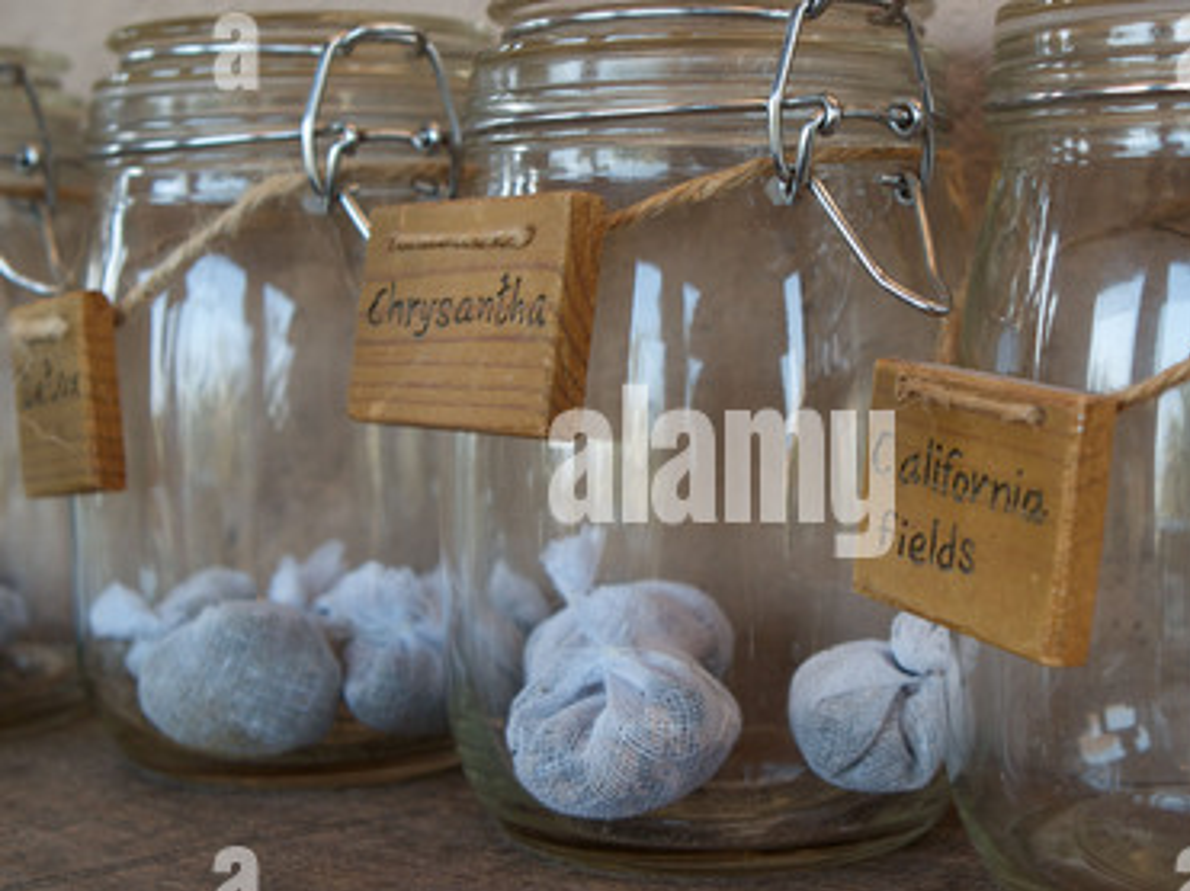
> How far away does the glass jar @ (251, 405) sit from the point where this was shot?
Roughly 67.9 centimeters
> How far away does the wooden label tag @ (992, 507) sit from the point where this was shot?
Roughly 52.3 centimeters
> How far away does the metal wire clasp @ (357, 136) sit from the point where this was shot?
Roughly 63.5 centimeters
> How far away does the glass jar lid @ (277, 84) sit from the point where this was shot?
Roughly 66.4 centimeters
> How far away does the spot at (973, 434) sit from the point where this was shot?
Roughly 52.8 centimeters
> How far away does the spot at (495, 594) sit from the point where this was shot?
Roughly 62.5 centimeters
